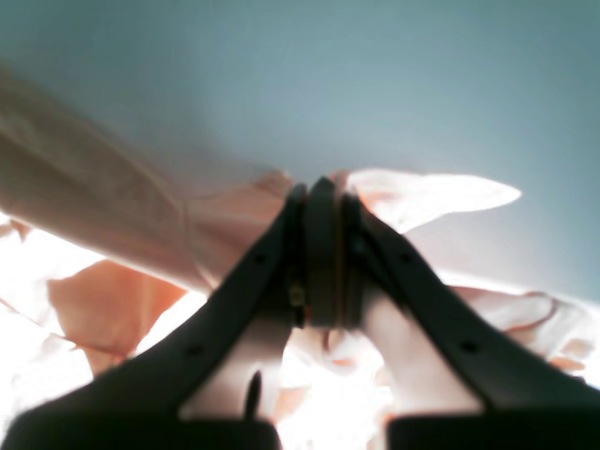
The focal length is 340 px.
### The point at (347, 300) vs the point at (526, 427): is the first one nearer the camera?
No.

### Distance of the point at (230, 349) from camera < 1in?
No.

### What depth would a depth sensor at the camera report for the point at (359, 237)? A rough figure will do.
Its depth is about 4in.

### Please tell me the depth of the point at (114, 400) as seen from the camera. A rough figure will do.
Roughly 2in.

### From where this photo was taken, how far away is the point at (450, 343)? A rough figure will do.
2in.

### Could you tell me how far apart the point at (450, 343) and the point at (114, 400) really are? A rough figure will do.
Straight line: 2in.

